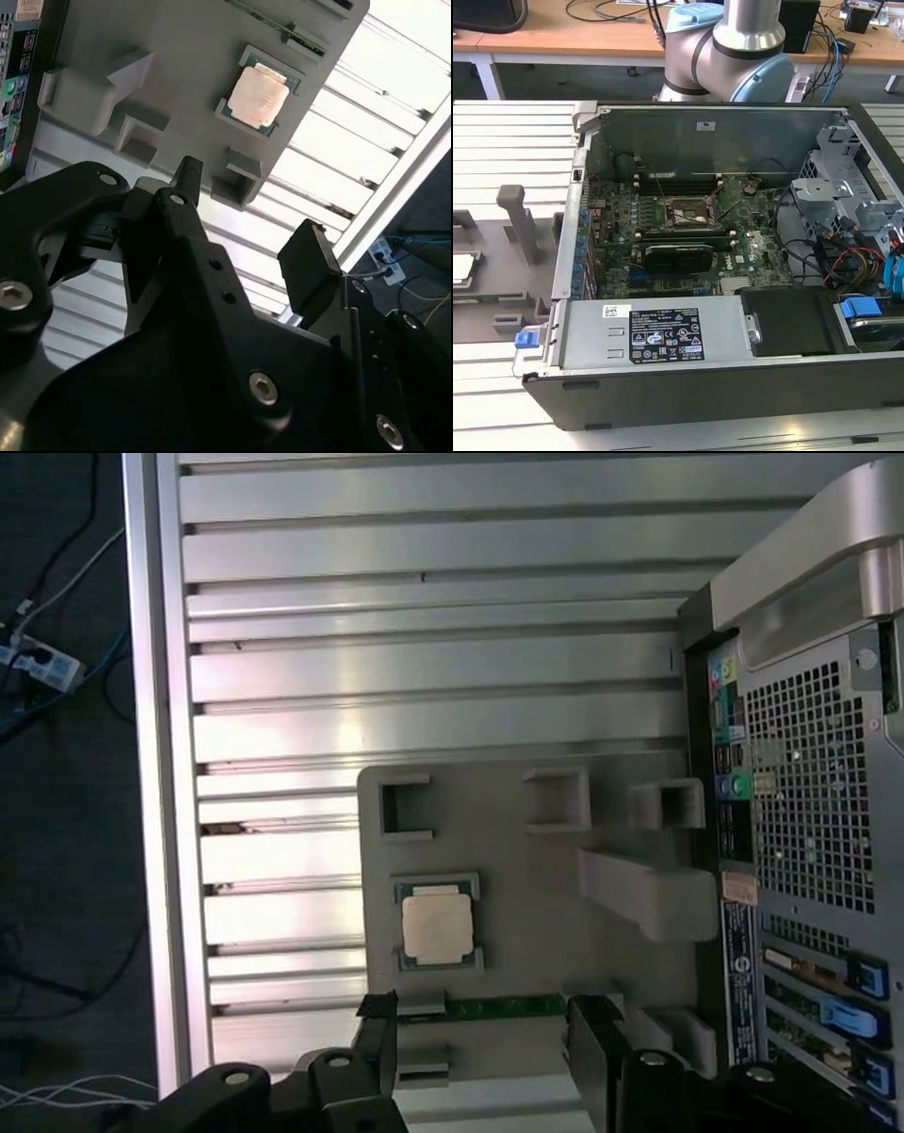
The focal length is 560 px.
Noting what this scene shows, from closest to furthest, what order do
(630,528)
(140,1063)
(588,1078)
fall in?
(588,1078) → (630,528) → (140,1063)

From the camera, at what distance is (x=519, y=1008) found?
0.353 metres

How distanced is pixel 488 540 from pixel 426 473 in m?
0.061

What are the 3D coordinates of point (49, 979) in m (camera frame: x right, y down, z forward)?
(-0.851, 0.377, 1.165)

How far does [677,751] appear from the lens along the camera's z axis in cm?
37.0

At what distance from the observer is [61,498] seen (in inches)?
46.42

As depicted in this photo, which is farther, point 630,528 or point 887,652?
point 630,528

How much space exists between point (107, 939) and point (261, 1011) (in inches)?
39.77

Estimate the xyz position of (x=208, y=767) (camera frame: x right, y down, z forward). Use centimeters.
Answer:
(-16.3, -2.2, 37.2)

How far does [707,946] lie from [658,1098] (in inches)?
11.74

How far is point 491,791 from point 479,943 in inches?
3.91

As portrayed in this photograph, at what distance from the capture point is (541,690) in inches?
14.74

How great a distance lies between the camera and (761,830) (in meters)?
0.311

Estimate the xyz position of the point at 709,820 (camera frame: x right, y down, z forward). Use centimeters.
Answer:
(16.6, 1.3, 35.9)

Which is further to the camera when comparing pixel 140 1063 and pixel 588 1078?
pixel 140 1063

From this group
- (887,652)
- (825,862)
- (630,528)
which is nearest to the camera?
(887,652)

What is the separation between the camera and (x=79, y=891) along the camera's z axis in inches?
45.82

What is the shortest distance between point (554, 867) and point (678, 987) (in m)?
0.115

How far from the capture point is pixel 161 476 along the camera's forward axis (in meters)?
0.366

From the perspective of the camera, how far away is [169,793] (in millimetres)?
367

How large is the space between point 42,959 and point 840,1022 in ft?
4.608

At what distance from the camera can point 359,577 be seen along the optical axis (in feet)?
1.215
